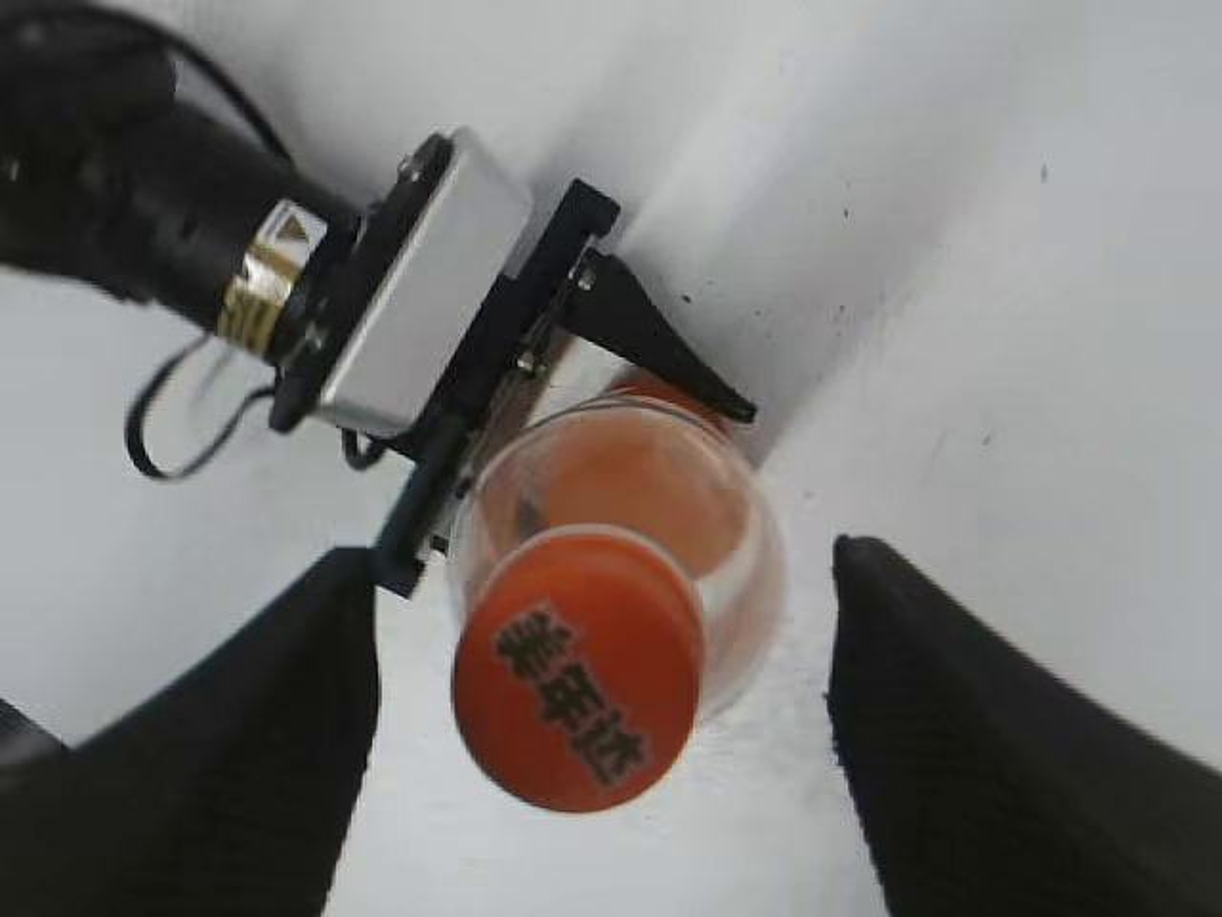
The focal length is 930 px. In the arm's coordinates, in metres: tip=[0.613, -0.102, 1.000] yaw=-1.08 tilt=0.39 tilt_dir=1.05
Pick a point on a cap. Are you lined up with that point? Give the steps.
Cap: pixel (575, 669)
Going straight down, the gripper lands at: (606, 619)
Error right in the picture ≈ 0.000 m
Error up in the picture ≈ -0.001 m
Picture right, in the arm's axes = (cos(yaw), sin(yaw)) = (cos(-1.08), sin(-1.08)) = (0.471, -0.882)
Picture up, in the arm's axes = (-sin(yaw), cos(yaw)) = (0.882, 0.471)
Move = error right × picture right + error up × picture up = 0.000 × (0.471, -0.882) + (-0.001) × (0.882, 0.471) = (-0.001, 0.000) m
New position = tip + move = (0.613, -0.102) + (-0.001, 0.000) = (0.612, -0.102) m
Distance to move = √((-0.001)² + 0.000²) = 0.001 m
Lined up (within 0.02 m)? 0.001 < 0.02, so yes
